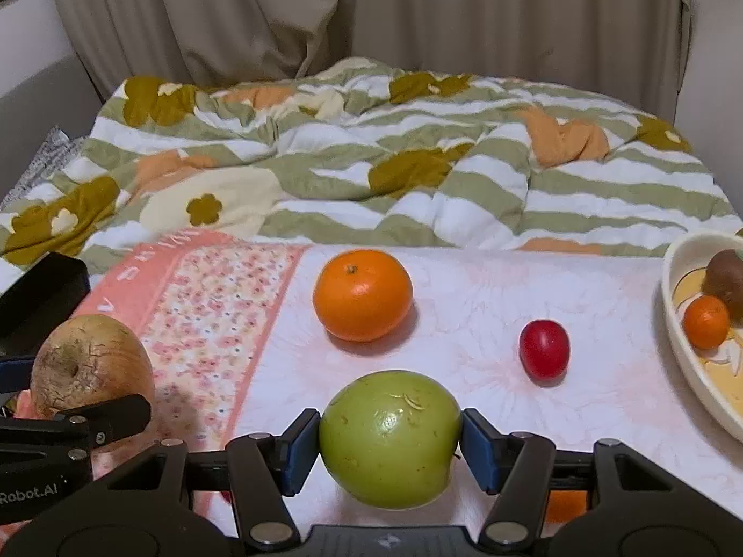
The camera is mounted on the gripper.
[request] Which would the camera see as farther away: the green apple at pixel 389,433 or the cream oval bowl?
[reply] the cream oval bowl
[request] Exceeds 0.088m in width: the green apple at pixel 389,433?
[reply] no
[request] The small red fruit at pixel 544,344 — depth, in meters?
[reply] 0.210m
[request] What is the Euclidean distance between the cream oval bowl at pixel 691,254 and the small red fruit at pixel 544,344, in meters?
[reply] 0.166m
